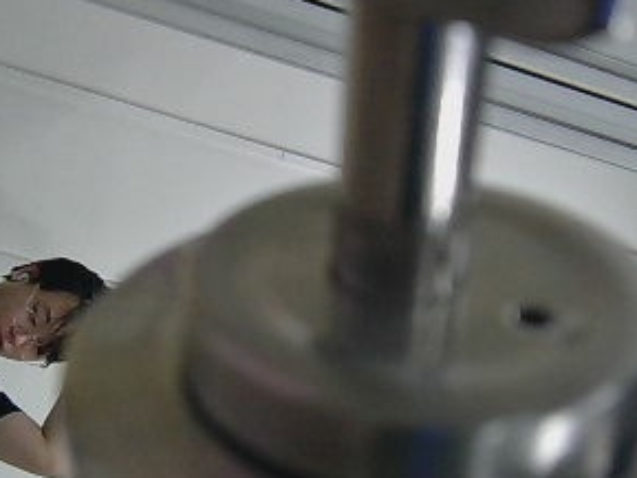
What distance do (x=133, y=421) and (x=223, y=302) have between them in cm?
2.6

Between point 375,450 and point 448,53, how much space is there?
61mm

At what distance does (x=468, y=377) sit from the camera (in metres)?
0.16

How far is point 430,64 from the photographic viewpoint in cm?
16.1

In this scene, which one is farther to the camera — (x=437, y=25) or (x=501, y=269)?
(x=501, y=269)

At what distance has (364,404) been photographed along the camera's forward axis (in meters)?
0.16

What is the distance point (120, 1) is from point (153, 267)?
1.028ft

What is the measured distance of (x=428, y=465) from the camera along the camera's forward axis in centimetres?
15.5

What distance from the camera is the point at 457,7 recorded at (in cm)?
15.6

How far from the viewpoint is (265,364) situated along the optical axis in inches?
6.41

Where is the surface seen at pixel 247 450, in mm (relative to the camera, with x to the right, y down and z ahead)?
(-11, 35, 164)

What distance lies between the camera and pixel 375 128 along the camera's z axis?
167mm

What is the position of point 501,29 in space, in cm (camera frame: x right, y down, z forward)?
(2.7, -3.1, 15.8)

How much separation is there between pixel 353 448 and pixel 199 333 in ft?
0.11

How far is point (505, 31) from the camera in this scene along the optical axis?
15.8 centimetres

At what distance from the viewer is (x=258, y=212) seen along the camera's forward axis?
0.20m

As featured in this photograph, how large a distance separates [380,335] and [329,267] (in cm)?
1.9

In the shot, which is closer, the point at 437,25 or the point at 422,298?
the point at 437,25

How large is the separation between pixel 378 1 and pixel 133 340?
7.7 cm

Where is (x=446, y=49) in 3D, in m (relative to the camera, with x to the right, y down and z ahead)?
(0.019, -0.028, 0.160)
